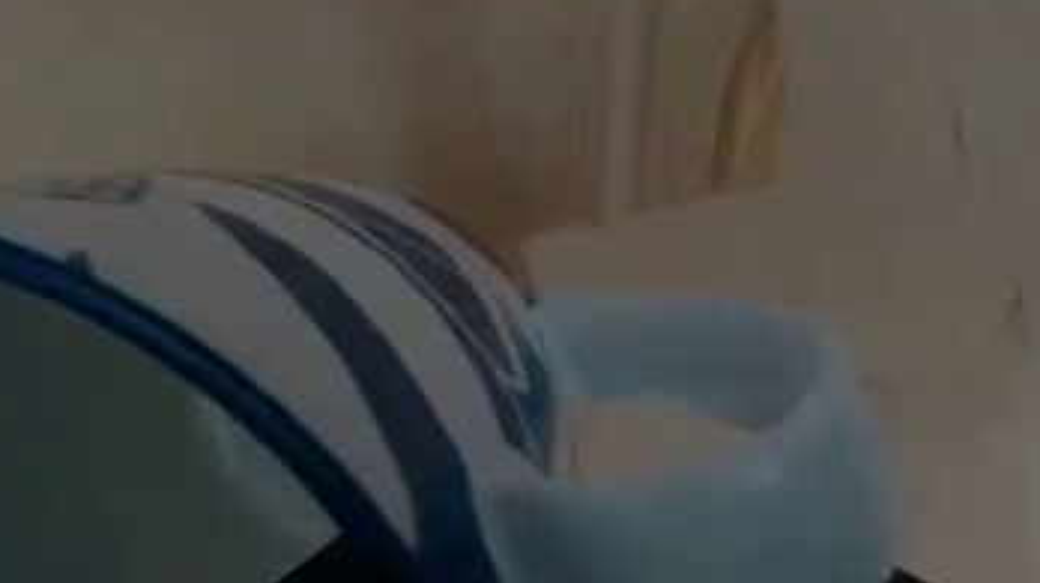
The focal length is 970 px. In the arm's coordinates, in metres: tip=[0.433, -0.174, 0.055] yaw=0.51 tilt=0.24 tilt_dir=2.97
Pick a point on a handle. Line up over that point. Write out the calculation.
Handle: pixel (691, 572)
Spot straight below the gripper: (592, 537)
Error right in the picture ≈ 0.011 m
Error up in the picture ≈ 0.006 m (measured parallel to the ground, though from here the point appears below the landing spot)
Picture right, in the arm's axes = (cos(yaw), sin(yaw)) = (cos(0.51), sin(0.51)) = (0.873, 0.488)
Picture up, in the arm's axes = (-sin(yaw), cos(yaw)) = (-0.488, 0.873)
Move = error right · picture right + error up · picture up = 0.011 · (0.873, 0.488) + 0.006 · (-0.488, 0.873) = (0.007, 0.011) m
Target = tip + move = (0.433, -0.174) + (0.007, 0.011) = (0.440, -0.163) m
Distance to move = √(0.007² + 0.011²) = 0.013 m
Lined up already (within 0.02 m)? 0.013 < 0.02, so yes
